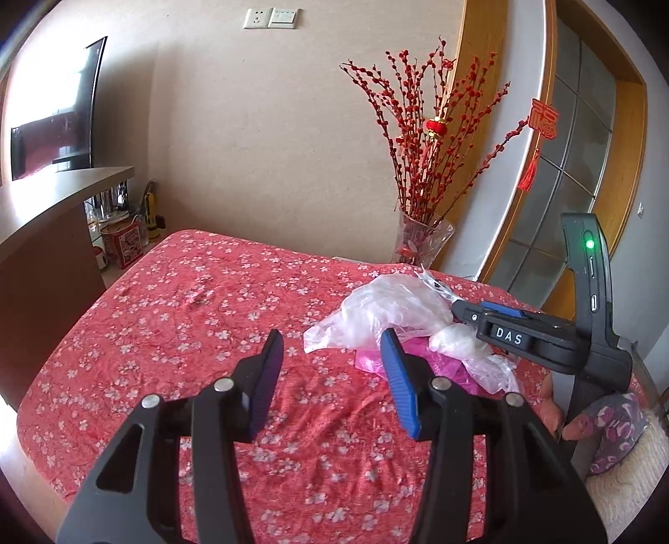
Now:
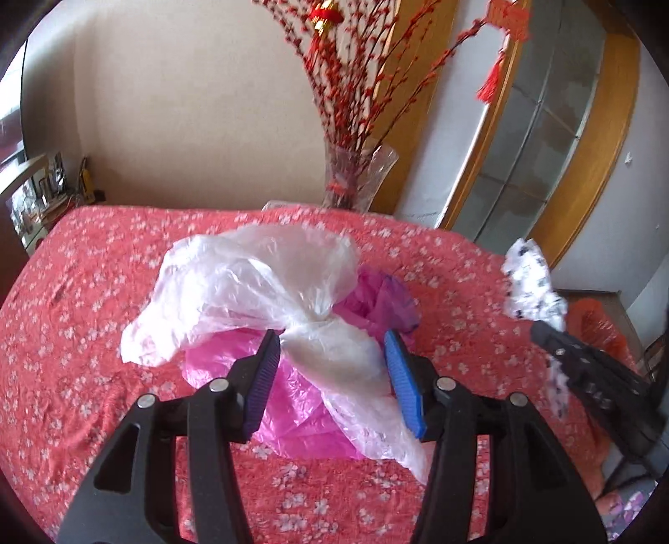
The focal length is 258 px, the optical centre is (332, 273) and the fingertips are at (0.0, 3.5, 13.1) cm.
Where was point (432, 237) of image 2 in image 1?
[487, 291]
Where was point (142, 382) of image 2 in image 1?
[319, 374]
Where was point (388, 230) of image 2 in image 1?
[460, 285]
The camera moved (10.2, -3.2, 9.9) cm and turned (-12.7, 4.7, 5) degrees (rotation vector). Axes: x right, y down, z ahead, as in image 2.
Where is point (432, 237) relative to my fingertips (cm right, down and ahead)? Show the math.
Same point in image 1: (487, 291)
Lens distortion: too large to triangulate
Estimated depth ≈ 27.4 cm
Right of the camera ≈ 11.3 cm
Down from the camera ≈ -4.1 cm
Offset = (right, down, depth) - fingertips = (11.3, -4.1, 27.4) - (0.0, 3.5, 13.1) = (11.3, -7.6, 14.3) cm
Between the fingers? no
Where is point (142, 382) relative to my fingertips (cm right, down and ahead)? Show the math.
Same point in image 1: (319, 374)
Lens distortion: too large to triangulate
Estimated depth ≈ 12.4 cm
Right of the camera ≈ -12.6 cm
Down from the camera ≈ 7.2 cm
Offset = (right, down, depth) - fingertips = (-12.6, 7.2, 12.4) - (0.0, 3.5, 13.1) = (-12.6, 3.7, -0.7) cm
Between the fingers? no
